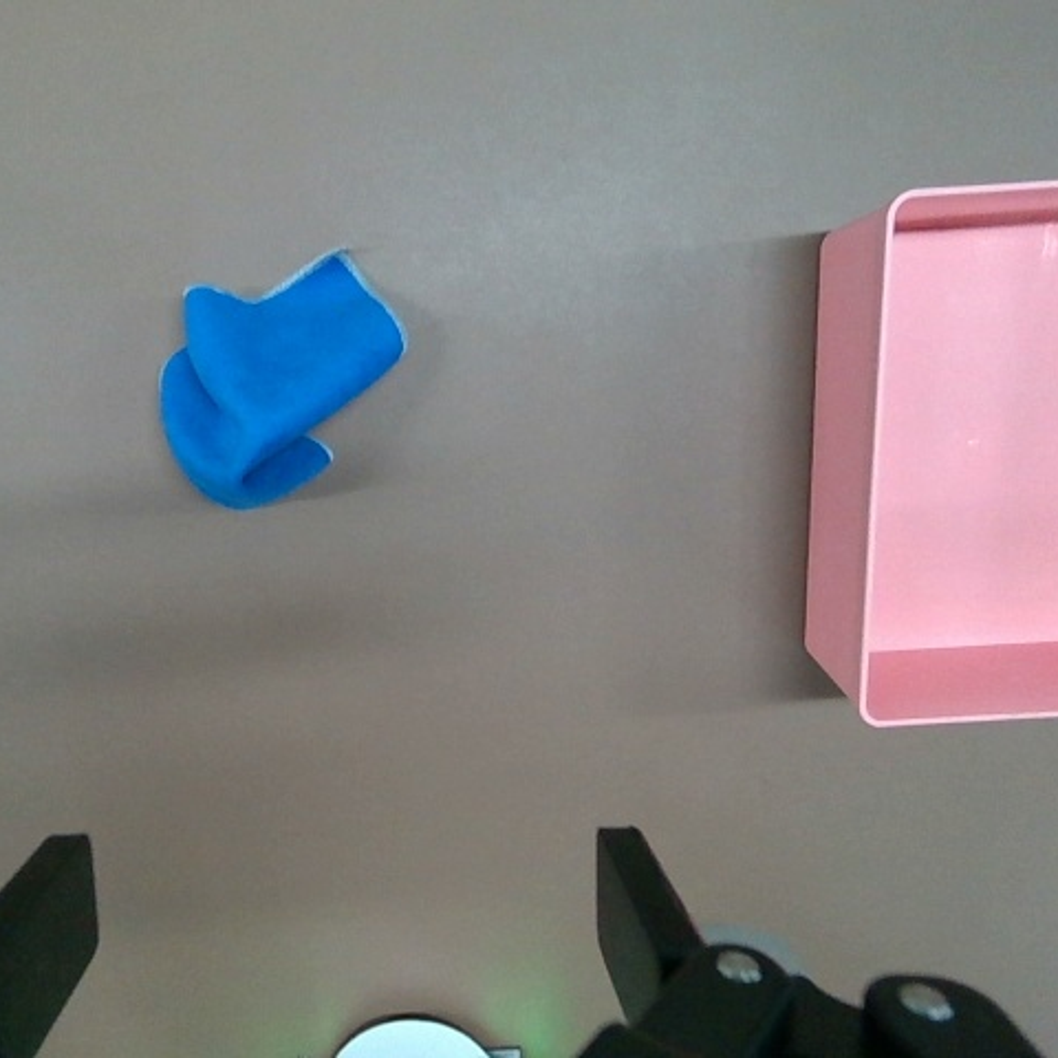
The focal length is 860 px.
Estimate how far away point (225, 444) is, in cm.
54.0
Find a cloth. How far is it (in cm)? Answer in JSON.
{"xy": [265, 402], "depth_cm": 52.1}
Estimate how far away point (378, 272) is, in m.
0.579
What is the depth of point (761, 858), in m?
0.669
